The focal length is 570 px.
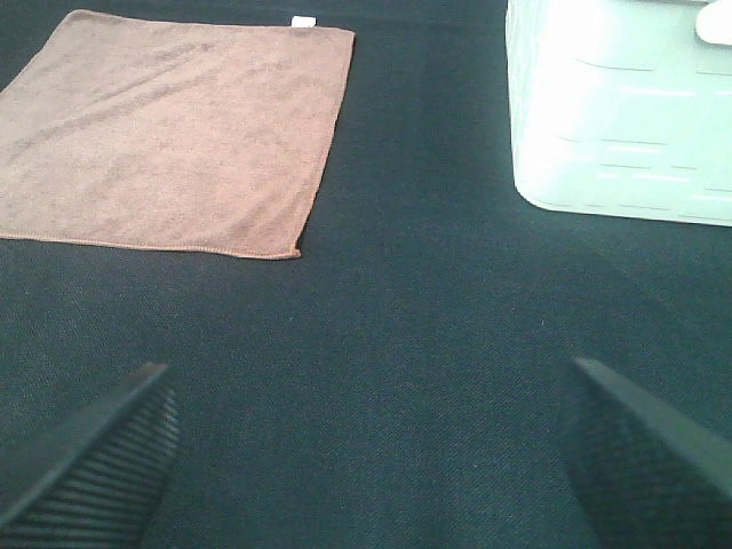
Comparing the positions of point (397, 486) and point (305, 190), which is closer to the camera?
point (397, 486)

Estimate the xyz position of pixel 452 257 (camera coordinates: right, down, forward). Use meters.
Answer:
(0.066, 0.002, 0.437)

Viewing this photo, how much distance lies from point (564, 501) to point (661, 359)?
0.124 m

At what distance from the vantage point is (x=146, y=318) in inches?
15.79

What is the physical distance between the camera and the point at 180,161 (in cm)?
49.7

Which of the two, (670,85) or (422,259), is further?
(422,259)

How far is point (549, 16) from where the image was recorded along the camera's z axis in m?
0.364

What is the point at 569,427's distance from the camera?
0.379 feet

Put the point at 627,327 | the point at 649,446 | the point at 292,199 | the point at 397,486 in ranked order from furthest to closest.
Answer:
the point at 292,199 > the point at 627,327 > the point at 397,486 > the point at 649,446

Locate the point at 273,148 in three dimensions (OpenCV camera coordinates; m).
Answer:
(-0.082, -0.095, 0.511)

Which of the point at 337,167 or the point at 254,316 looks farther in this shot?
the point at 337,167

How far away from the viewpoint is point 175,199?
47.1 cm

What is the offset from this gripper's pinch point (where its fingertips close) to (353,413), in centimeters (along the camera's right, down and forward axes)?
(-0.8, 6.9, 24.0)

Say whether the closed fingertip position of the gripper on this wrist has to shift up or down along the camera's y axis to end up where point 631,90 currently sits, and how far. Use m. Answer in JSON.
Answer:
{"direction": "up", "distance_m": 0.134}

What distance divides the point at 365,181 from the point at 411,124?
0.086 metres

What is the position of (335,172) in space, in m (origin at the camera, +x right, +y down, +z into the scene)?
(-0.026, -0.071, 0.494)

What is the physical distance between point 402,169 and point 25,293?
30.4 cm

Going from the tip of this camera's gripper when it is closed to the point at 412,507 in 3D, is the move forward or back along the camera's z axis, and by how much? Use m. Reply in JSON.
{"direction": "forward", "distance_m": 0.206}

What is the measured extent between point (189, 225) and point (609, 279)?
32.3cm

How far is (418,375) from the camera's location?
1.235 feet

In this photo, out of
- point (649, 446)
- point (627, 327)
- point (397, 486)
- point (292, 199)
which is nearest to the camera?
point (649, 446)

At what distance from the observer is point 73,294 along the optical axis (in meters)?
0.413

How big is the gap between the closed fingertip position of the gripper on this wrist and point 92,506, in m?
0.054

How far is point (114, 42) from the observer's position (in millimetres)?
602

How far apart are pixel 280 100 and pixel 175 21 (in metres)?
0.183

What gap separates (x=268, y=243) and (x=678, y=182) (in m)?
0.307

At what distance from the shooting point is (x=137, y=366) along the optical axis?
37.9 cm
